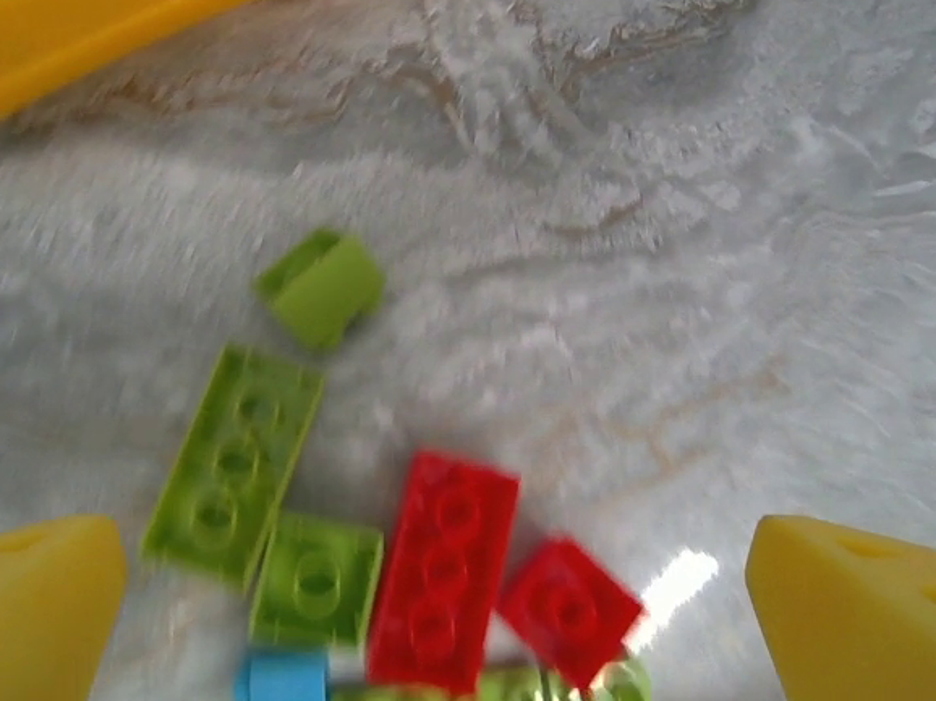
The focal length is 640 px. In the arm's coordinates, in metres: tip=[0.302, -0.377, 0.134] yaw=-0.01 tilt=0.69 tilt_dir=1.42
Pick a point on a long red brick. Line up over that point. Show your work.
Long red brick: pixel (442, 572)
Going straight down, the gripper lands at: (396, 509)
Error right in the image: about 0.013 m
Error up in the image: about -0.018 m
Image right, in the arm's axes = (cos(yaw), sin(yaw)) = (cos(-0.01), sin(-0.01)) = (1.000, -0.010)
Image up, in the arm's axes = (-sin(yaw), cos(yaw)) = (0.010, 1.000)
Move = error right * image right + error up * image up = 0.013 * (1.000, -0.010) + (-0.018) * (0.010, 1.000) = (0.013, -0.018) m
Target = tip + move = (0.302, -0.377) + (0.013, -0.018) = (0.315, -0.395) m
Distance to move = sqrt(0.013^2 + (-0.018)^2) = 0.022 m
Lined up to begin with (within 0.02 m)? 0.022 >= 0.02, so no
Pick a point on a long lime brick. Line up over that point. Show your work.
Long lime brick: pixel (232, 467)
Going straight down, the gripper lands at: (396, 509)
Error right in the image: about -0.047 m
Error up in the image: about 0.012 m
Image right, in the arm's axes = (cos(yaw), sin(yaw)) = (cos(-0.01), sin(-0.01)) = (1.000, -0.010)
Image up, in the arm's axes = (-sin(yaw), cos(yaw)) = (0.010, 1.000)
Move = error right * image right + error up * image up = -0.047 * (1.000, -0.010) + 0.012 * (0.010, 1.000) = (-0.047, 0.012) m
Target = tip + move = (0.302, -0.377) + (-0.047, 0.012) = (0.255, -0.365) m
Distance to move = sqrt((-0.047)^2 + 0.012^2) = 0.049 m
Lined up to begin with (within 0.02 m)? 0.049 >= 0.02, so no
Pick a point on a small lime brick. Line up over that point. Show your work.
Small lime brick: pixel (318, 578)
Going straight down, the gripper lands at: (396, 509)
Error right in the image: about -0.022 m
Error up in the image: about -0.019 m
Image right, in the arm's axes = (cos(yaw), sin(yaw)) = (cos(-0.01), sin(-0.01)) = (1.000, -0.010)
Image up, in the arm's axes = (-sin(yaw), cos(yaw)) = (0.010, 1.000)
Move = error right * image right + error up * image up = -0.022 * (1.000, -0.010) + (-0.019) * (0.010, 1.000) = (-0.022, -0.019) m
Target = tip + move = (0.302, -0.377) + (-0.022, -0.019) = (0.280, -0.396) m
Distance to move = sqrt((-0.022)^2 + (-0.019)^2) = 0.029 m
Lined up to begin with (within 0.02 m)? 0.029 >= 0.02, so no
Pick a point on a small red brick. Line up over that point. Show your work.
Small red brick: pixel (565, 607)
Going straight down, the gripper lands at: (396, 509)
Error right in the image: about 0.050 m
Error up in the image: about -0.028 m
Image right, in the arm's axes = (cos(yaw), sin(yaw)) = (cos(-0.01), sin(-0.01)) = (1.000, -0.010)
Image up, in the arm's axes = (-sin(yaw), cos(yaw)) = (0.010, 1.000)
Move = error right * image right + error up * image up = 0.050 * (1.000, -0.010) + (-0.028) * (0.010, 1.000) = (0.050, -0.029) m
Target = tip + move = (0.302, -0.377) + (0.050, -0.029) = (0.352, -0.406) m
Distance to move = sqrt(0.050^2 + (-0.029)^2) = 0.058 m
Lined up to begin with (within 0.02 m)? 0.058 >= 0.02, so no
